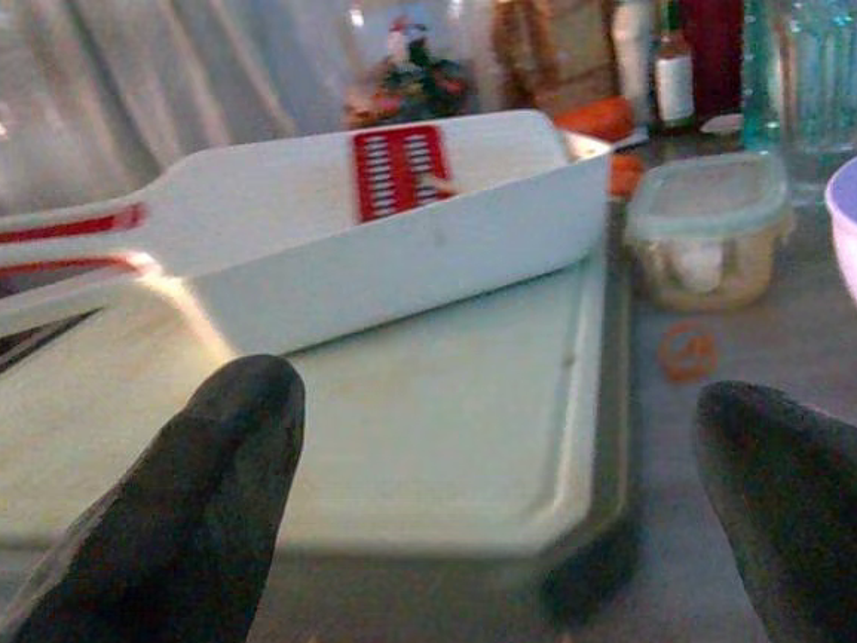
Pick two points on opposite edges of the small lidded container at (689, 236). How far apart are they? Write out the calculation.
Actual span ≈ 5.9 cm
Opposite edges: (629, 245), (792, 222)
Span in the image = sqrt((792 - 629)^2 + (245 - 222)^2) = 165 px
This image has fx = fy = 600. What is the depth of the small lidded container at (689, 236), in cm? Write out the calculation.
Distance from the camera = focal length * actual span / span in the image = 600 * 5.9 / 165 = 21.5 cm
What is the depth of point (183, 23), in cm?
62.1
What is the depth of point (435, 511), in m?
0.145
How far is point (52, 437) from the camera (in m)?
0.228
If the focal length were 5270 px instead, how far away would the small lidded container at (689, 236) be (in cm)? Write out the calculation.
Distance from the camera = focal length * actual span / span in the image = 5270 * 5.9 / 165 = 188.4 cm
